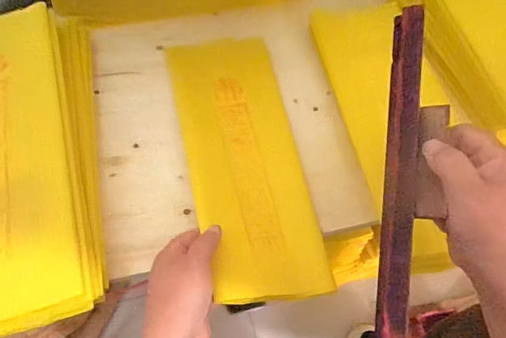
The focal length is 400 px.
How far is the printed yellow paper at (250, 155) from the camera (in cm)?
46.0
